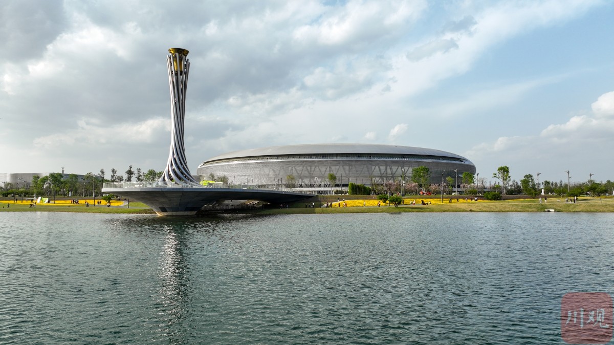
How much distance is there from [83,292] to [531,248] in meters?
32.6

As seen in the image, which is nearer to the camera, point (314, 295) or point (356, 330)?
point (356, 330)

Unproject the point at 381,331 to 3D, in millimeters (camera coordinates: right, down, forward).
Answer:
(2801, 5997, 13930)

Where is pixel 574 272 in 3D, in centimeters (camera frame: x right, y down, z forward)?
(1637, 608, 2262)

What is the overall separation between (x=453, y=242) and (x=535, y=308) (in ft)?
61.9

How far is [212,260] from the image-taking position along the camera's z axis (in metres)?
28.0

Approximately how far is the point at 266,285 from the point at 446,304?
9.24 metres

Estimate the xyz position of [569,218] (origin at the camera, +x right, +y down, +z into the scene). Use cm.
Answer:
(4133, 722, 5834)

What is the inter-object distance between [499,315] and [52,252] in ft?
110

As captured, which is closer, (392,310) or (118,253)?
(392,310)

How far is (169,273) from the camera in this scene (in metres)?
23.8

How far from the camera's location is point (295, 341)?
13.2m

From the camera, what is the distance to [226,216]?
75.9 meters

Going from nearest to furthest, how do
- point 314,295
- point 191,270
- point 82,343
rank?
point 82,343 < point 314,295 < point 191,270

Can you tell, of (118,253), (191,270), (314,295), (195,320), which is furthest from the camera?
(118,253)

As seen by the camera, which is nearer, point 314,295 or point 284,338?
point 284,338

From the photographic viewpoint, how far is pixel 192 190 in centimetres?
6788

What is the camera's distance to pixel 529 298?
17.6m

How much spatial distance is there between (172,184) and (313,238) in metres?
38.0

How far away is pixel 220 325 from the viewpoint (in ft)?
48.6

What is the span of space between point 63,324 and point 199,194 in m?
57.1

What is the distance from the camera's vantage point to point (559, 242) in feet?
111

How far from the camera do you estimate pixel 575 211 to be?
7100 centimetres
